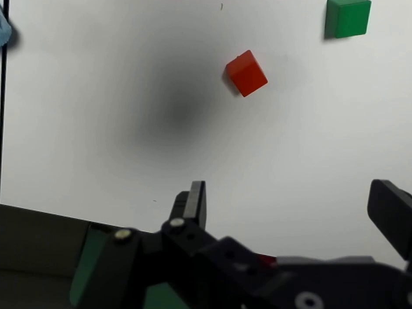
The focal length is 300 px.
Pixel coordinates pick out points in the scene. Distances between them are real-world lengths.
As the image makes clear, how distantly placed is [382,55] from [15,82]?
661 millimetres

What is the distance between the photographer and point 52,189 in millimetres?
707

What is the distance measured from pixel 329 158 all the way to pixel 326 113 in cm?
12.8

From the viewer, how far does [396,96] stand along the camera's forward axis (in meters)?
0.59

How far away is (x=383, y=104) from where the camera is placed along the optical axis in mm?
603

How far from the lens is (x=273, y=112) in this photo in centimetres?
60.4

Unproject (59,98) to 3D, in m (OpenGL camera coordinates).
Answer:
(-0.265, 0.103, -0.564)

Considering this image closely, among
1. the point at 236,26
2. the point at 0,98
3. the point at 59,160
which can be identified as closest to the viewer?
the point at 236,26

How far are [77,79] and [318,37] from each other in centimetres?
43.2

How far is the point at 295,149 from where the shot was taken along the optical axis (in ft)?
2.19

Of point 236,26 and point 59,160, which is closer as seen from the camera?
point 236,26

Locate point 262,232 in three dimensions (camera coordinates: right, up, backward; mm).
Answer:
(164, -224, -851)

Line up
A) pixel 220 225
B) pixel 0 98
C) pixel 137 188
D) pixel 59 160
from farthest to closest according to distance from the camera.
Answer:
pixel 220 225, pixel 137 188, pixel 59 160, pixel 0 98

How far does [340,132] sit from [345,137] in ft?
0.07

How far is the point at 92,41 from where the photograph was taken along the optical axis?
0.51 meters

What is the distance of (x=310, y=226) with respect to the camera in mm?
847

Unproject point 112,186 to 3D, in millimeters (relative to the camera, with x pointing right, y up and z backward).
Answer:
(-215, -73, -709)

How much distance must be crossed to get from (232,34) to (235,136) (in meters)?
0.21

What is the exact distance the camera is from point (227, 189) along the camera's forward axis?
0.74 meters

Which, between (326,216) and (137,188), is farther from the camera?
(326,216)

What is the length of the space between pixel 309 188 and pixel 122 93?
49.9 cm

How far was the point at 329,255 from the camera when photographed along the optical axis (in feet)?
3.12

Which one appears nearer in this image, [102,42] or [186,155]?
[102,42]
